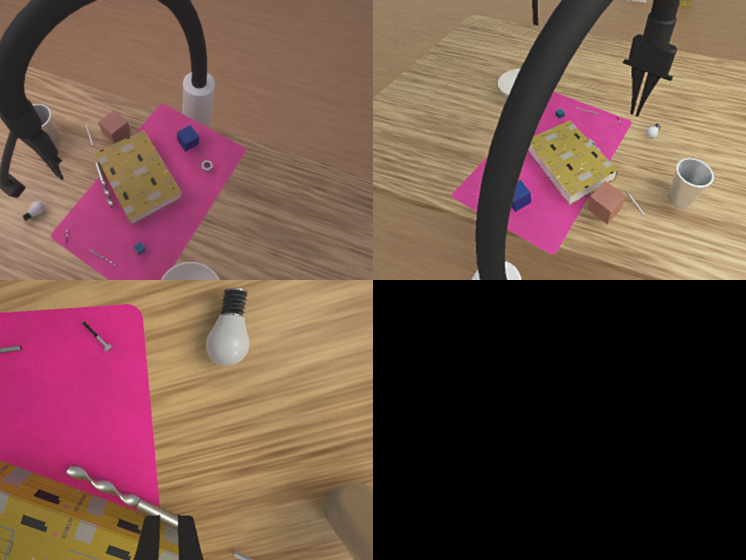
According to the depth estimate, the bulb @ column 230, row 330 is 16.5 cm from the camera.
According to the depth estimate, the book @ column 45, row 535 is 19.9 cm from the camera.
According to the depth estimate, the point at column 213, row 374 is 20.1 cm from the camera.
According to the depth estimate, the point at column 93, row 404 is 20.3 cm from the camera.
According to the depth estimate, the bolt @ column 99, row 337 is 18.3 cm from the camera.
